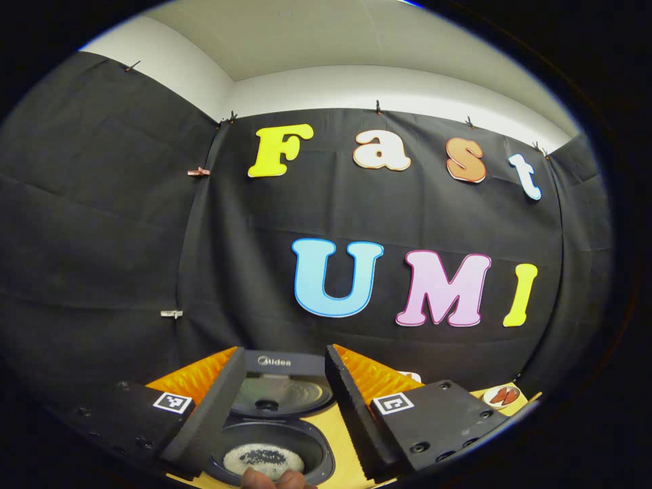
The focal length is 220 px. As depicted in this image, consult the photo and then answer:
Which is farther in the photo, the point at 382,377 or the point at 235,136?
the point at 235,136

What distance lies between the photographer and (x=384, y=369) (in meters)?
0.103

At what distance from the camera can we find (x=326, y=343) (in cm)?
75.5

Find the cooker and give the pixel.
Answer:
(270,435)

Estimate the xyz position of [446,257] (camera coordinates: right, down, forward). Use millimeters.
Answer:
(454, 52, 731)

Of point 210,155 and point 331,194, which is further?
point 210,155

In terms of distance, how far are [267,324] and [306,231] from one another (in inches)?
17.31

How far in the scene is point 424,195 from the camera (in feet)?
2.565

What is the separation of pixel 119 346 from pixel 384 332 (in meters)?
1.017

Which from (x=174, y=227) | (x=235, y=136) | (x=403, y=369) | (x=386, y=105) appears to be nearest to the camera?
(x=403, y=369)

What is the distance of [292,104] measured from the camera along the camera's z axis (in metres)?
1.010

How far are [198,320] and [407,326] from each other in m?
0.862

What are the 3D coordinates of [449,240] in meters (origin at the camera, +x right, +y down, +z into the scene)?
(0.473, -0.018, 0.738)

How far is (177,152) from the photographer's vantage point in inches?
30.36

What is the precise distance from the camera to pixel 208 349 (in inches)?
31.12

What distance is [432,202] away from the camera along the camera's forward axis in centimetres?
77.2

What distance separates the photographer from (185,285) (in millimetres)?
805

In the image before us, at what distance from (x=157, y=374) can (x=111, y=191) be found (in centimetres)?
89.2
